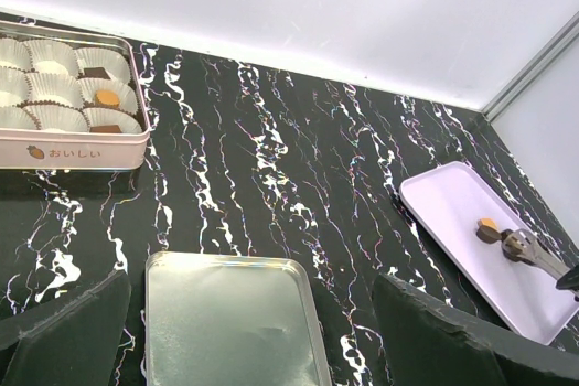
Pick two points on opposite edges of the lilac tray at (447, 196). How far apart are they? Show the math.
Real size: about 30.9 cm
Edges: (428, 172), (561, 328)
Apparent size = sqrt((561 - 428)^2 + (328 - 172)^2) = 205 px
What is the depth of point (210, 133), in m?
0.603
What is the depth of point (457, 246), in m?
0.653
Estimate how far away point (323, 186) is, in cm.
62.6
